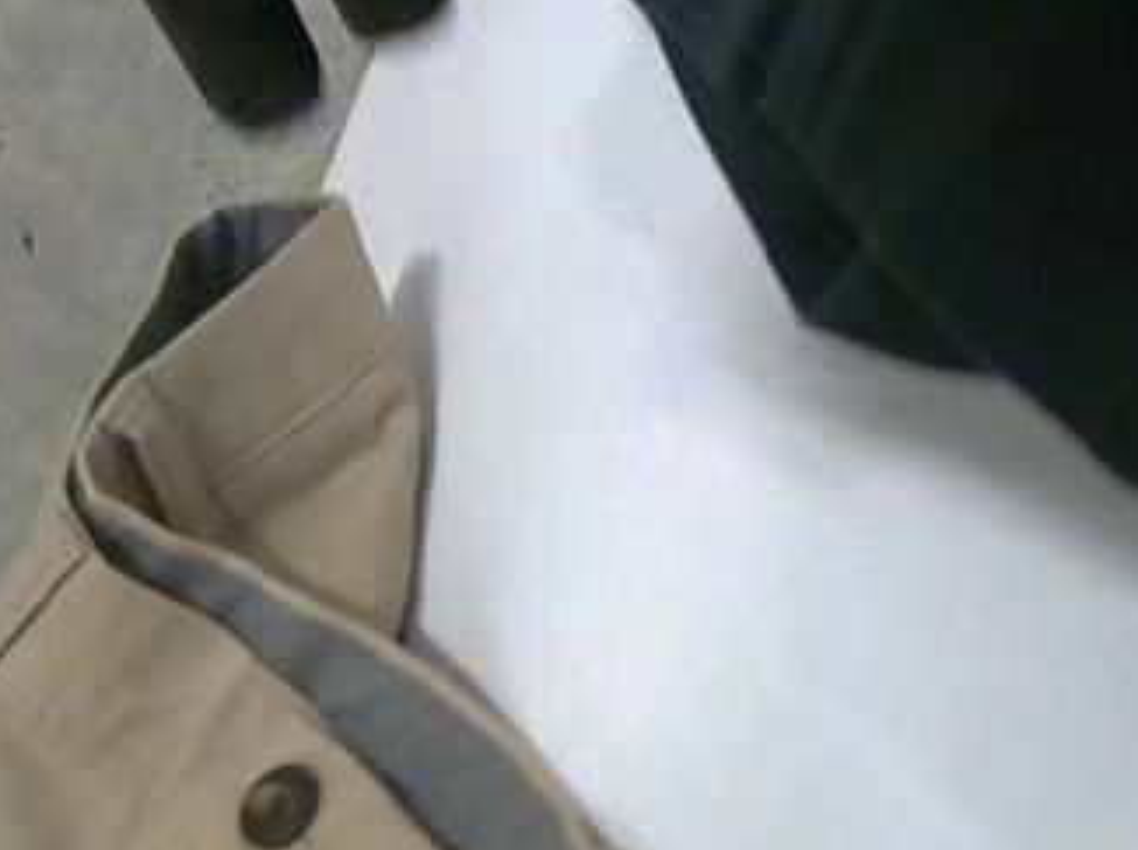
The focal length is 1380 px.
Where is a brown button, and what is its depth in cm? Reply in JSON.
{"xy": [281, 806], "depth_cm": 28.5}
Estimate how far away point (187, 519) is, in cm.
32.0
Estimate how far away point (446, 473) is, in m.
0.359
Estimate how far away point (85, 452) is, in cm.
29.8
